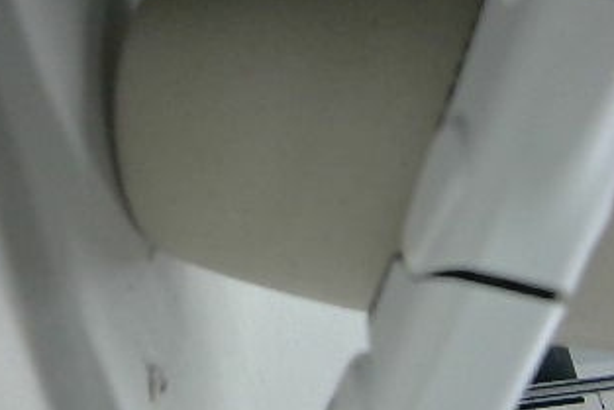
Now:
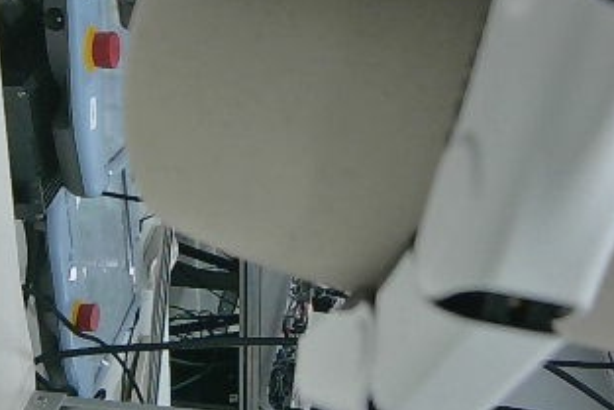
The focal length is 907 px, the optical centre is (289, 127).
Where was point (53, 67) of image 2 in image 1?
hidden
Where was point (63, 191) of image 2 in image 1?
hidden
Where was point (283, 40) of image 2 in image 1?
moved
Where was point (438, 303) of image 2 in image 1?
on the gripper
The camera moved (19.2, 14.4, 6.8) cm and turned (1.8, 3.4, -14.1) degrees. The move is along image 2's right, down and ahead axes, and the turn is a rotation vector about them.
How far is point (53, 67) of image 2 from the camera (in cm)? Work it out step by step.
Same point in image 1: hidden, so can't triangulate
Estimated depth ≈ 69.0 cm
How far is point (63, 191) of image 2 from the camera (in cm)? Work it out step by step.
Same point in image 1: hidden, so can't triangulate
Estimated depth ≈ 81.6 cm
